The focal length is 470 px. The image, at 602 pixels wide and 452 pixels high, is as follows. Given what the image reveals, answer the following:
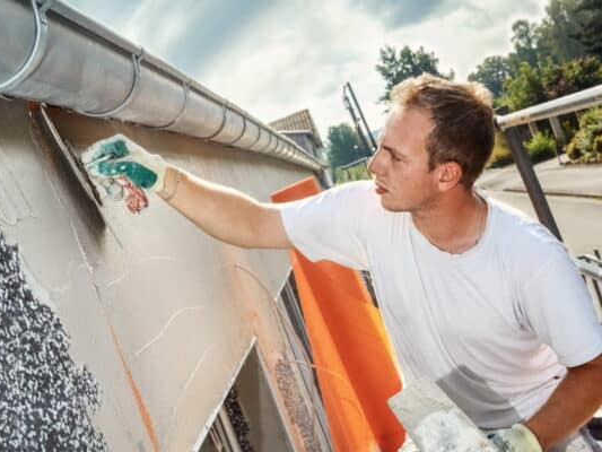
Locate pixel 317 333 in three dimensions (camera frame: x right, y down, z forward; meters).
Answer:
(0.11, 0.72, 3.15)

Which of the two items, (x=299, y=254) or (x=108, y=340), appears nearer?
(x=108, y=340)

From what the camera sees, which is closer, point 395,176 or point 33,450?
point 33,450

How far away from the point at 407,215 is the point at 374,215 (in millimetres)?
163

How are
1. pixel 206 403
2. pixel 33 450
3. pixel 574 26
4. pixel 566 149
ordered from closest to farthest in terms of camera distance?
pixel 33 450 → pixel 206 403 → pixel 566 149 → pixel 574 26

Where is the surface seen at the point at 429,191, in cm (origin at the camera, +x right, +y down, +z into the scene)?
(57, -15, 212)

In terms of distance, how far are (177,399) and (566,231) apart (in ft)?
43.6

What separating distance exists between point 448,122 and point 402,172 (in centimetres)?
29

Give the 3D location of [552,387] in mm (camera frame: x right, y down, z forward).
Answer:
(1124, 719, 2134)

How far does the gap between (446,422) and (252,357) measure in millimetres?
1662

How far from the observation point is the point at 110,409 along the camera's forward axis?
113 cm

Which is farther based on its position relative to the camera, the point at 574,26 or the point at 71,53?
the point at 574,26

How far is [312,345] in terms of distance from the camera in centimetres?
314

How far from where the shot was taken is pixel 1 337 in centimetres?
89

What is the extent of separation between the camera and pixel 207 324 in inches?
75.9

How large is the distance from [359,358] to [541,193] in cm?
155

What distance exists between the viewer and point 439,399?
3.41 ft

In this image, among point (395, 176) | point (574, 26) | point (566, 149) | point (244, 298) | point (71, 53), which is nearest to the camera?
point (71, 53)

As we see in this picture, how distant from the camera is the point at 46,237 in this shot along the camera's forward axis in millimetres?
1125

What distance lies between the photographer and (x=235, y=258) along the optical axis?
272 centimetres

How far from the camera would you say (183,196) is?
1898 millimetres

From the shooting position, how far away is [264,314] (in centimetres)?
298

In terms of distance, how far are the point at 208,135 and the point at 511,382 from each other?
6.51ft
